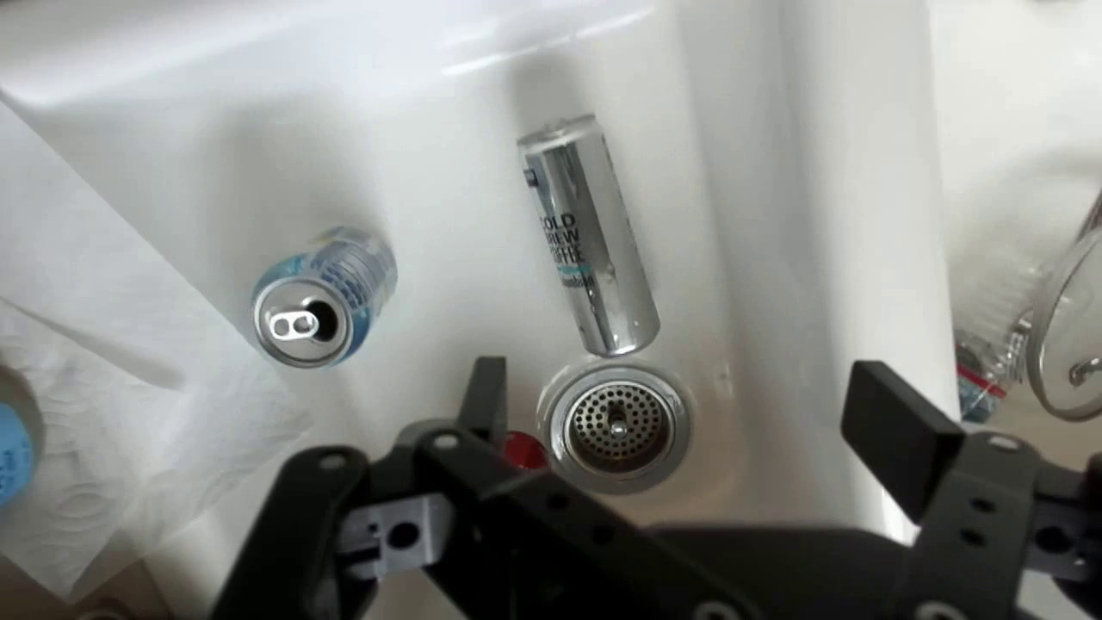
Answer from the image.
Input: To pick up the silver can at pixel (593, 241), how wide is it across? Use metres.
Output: 0.055 m
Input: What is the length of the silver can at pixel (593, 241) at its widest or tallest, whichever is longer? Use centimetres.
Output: 16.0 cm
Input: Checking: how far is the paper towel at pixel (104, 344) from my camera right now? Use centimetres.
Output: 27.3 cm
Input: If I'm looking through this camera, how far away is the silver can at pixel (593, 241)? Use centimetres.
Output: 40.6 cm
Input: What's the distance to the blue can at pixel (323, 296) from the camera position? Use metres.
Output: 0.344 m
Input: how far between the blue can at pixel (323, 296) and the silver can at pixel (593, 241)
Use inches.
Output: 6.6 in
